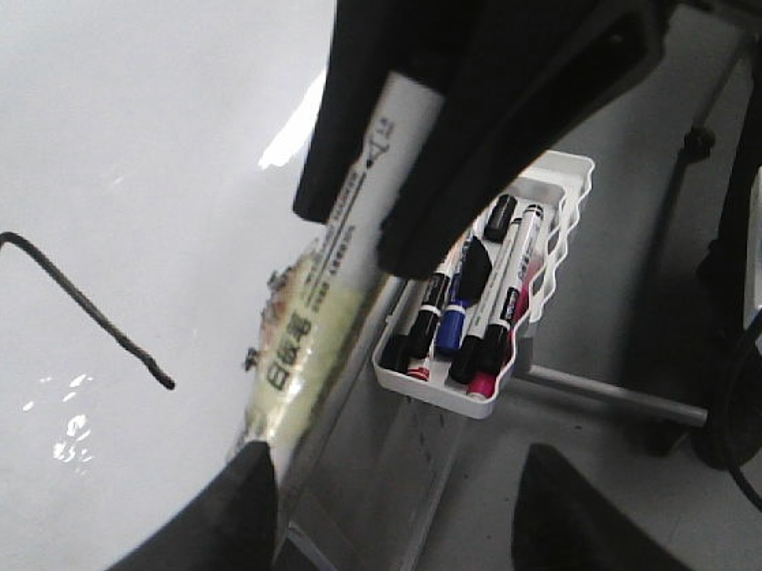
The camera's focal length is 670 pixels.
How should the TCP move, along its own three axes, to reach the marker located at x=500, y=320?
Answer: Right 7.4 cm, down 9.9 cm, forward 31.8 cm.
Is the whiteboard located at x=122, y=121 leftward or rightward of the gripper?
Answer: Left.
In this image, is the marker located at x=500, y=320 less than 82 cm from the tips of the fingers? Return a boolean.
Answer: True
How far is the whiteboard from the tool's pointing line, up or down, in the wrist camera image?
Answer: Up 4.5 cm.
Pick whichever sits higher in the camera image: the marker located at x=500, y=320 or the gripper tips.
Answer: The marker located at x=500, y=320.
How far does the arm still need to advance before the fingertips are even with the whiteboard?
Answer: 16.5 cm.
